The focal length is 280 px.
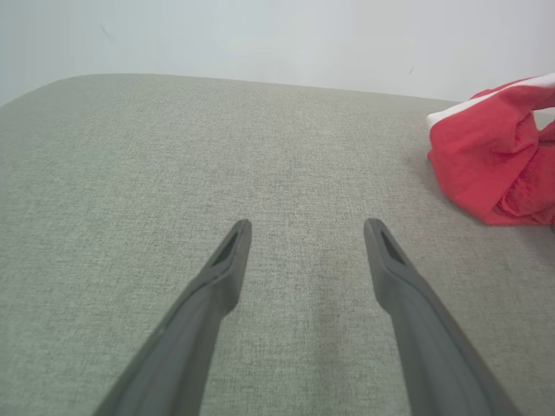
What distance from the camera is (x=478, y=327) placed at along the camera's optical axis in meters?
0.14

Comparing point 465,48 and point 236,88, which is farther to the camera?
point 465,48

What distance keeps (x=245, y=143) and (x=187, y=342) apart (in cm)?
20.6

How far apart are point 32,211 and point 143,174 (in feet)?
0.24

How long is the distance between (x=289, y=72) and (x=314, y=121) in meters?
0.32

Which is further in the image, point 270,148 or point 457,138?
point 270,148

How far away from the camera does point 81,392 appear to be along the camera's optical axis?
12.5 cm

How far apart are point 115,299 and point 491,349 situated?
203 mm

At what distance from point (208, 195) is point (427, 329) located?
0.17m

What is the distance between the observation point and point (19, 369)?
0.13 m

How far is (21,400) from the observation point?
0.12 m

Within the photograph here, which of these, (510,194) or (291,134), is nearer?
(510,194)

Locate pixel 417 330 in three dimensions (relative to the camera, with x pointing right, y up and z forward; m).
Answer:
(0.034, -0.030, 0.063)

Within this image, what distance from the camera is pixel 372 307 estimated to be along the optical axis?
5.85 inches

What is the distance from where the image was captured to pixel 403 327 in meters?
0.07

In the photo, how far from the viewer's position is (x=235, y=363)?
132 millimetres

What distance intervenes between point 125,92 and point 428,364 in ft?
1.27

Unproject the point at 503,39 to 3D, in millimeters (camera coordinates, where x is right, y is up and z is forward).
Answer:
(427, 323, 486)

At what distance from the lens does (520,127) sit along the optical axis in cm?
17.5

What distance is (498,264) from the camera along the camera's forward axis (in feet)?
0.55

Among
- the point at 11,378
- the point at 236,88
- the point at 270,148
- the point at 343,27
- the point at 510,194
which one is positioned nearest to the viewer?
the point at 11,378

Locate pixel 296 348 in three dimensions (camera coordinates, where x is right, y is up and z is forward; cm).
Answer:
(1.0, -7.0, 13.6)

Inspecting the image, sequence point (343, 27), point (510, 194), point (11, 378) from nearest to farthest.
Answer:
point (11, 378) → point (510, 194) → point (343, 27)
